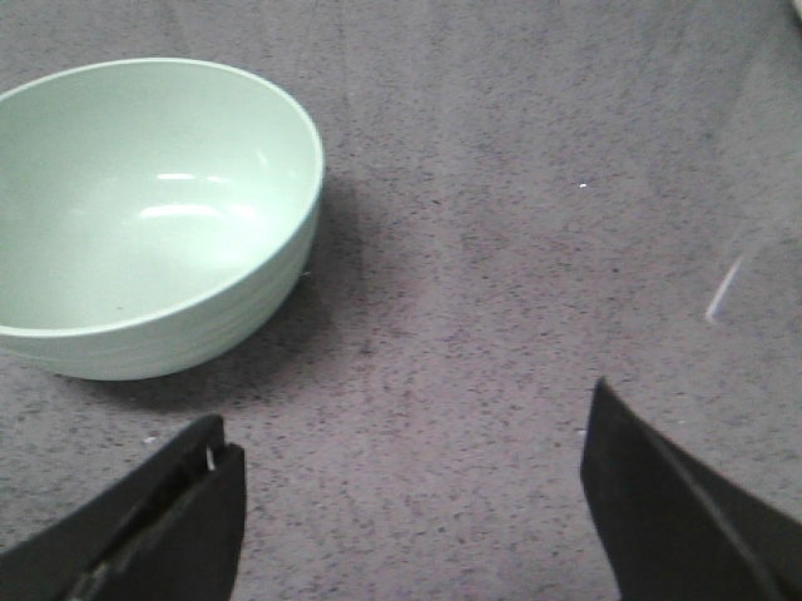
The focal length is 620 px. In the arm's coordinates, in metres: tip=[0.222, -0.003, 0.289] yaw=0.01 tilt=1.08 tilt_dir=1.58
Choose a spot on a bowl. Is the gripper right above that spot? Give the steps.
Bowl: pixel (139, 202)
Going straight down, the gripper lands: below the image
Gap right in the image ≈ -0.164 m
Gap up in the image ≈ 0.238 m
Image right, in the arm's axes = (cos(yaw), sin(yaw)) = (cos(0.01), sin(0.01)) = (1.000, 0.010)
Image up, in the arm's axes = (-sin(yaw), cos(yaw)) = (-0.010, 1.000)
Move = gap right × image right + gap up × image up = -0.164 × (1.000, 0.010) + 0.238 × (-0.010, 1.000) = (-0.166, 0.236) m
Goal = tip + move = (0.222, -0.003) + (-0.166, 0.236) = (0.056, 0.233) m
Length of the move = √((-0.166)² + 0.236²) = 0.289 m
Lined up (within 0.02 m)? 0.289 ≥ 0.02, so no
